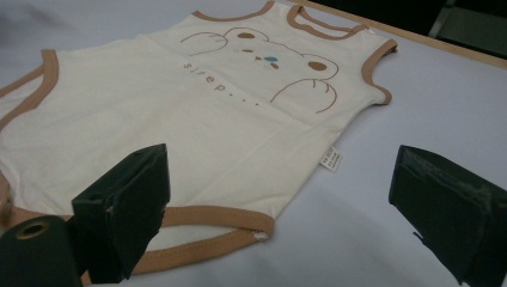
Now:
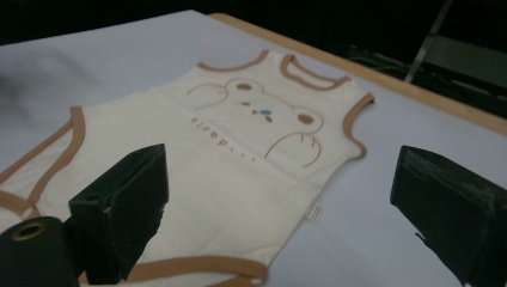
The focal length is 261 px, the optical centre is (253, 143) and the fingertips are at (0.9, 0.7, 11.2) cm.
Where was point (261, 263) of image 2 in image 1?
[266, 215]
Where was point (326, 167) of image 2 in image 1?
[344, 112]
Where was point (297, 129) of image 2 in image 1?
[308, 76]
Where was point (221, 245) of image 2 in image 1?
[217, 194]
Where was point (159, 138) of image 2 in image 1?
[146, 83]
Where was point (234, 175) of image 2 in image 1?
[234, 119]
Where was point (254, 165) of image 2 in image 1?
[257, 110]
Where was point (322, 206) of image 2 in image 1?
[341, 152]
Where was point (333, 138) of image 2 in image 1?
[350, 84]
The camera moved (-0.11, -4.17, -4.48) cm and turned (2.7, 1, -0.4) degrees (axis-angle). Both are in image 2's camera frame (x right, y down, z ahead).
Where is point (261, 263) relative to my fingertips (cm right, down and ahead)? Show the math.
Match in image 1: (266, 215)
Lens distortion: small
Without the rotation = (266, 215) rotated by (-2.7, -1, 0.4) degrees = (261, 228)
Parallax in y = 228 − 263 = -35 px
Pixels from centre = 228 − 143 = 85 px
Depth = (focal length × move down − pixels from centre × move ahead) / parallax = (261 × (-4.17) − 85 × (-4.48)) / (-35) = (-1088.37 − (-380.8)) / (-35) = -707.57 / (-35) = 20.2 cm
Right of the camera = (x − centre x) × depth / focal length = (261 − 253) × 20.2 / 261 = 0.6 cm
Down from the camera = (y − centre y) × depth / focal length = (263 − 143) × 20.2 / 261 = 9.3 cm
From the fingertips = (right, down, depth) − fingertips = (0.6, 9.3, 20.2) − (0.9, 0.7, 11.2) = (-0.3, 8.6, 9.0) cm
Would the fingertips close on that exact spot? no
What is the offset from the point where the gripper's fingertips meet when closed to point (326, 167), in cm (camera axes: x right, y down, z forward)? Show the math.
Match in image 1: (344, 112)
Lens distortion: small
Without the rotation = (344, 112) rotated by (-2.7, -1, 0.4) degrees = (339, 125)
Parallax in y = 125 − 167 = -42 px
Pixels from centre = 125 − 143 = -18 px
Depth = (focal length × move down − pixels from centre × move ahead) / parallax = (261 × (-4.17) − (-18) × (-4.48)) / (-42) = (-1088.37 − 80.64) / (-42) = -1169.01 / (-42) = 27.8 cm
Right of the camera = (x − centre x) × depth / focal length = (326 − 253) × 27.8 / 261 = 7.8 cm
Down from the camera = (y − centre y) × depth / focal length = (167 − 143) × 27.8 / 261 = 2.6 cm
From the fingertips = (right, down, depth) − fingertips = (7.8, 2.6, 27.8) − (0.9, 0.7, 11.2) = (6.9, 1.9, 16.6) cm
Would the fingertips close on that exact spot? no
